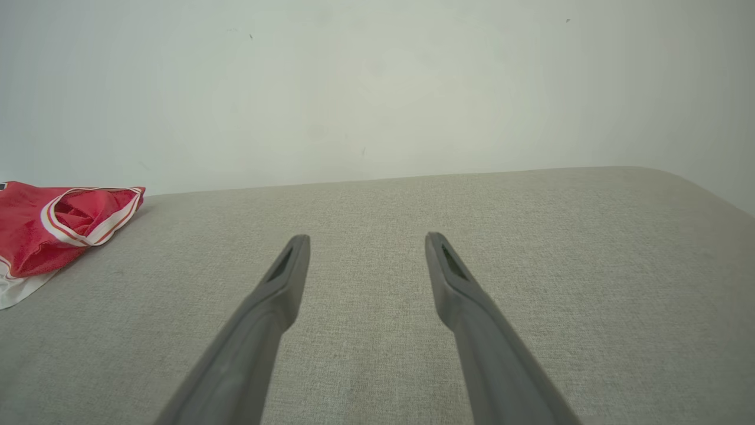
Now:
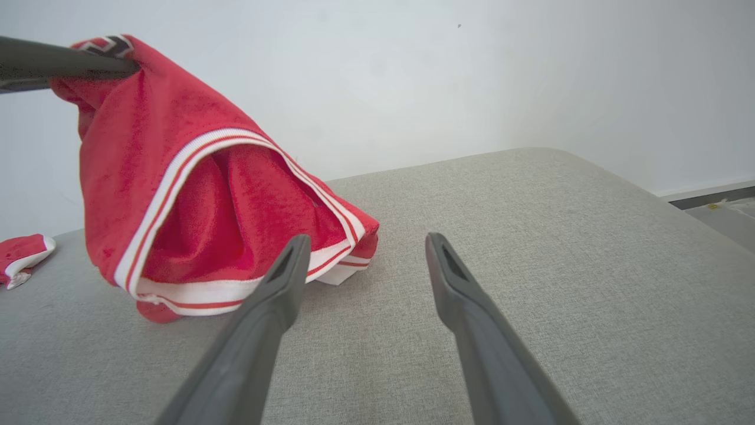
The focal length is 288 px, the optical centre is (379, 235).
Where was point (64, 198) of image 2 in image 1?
[142, 163]
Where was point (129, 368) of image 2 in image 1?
[192, 359]
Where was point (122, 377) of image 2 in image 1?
[185, 368]
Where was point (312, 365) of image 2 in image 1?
[393, 401]
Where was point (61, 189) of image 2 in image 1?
[140, 155]
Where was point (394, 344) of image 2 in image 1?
hidden
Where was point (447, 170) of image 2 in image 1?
[542, 182]
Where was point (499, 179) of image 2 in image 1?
[609, 202]
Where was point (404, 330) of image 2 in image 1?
hidden
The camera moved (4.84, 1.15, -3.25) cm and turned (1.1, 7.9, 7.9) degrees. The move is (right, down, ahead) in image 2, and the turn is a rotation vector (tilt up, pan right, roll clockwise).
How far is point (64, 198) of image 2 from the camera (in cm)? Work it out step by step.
Match in image 1: (142, 163)
Lens distortion: too large to triangulate
Estimated depth ≈ 66.8 cm
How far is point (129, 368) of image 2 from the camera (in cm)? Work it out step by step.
Match in image 1: (192, 359)
Lens distortion: too large to triangulate
Estimated depth ≈ 23.0 cm
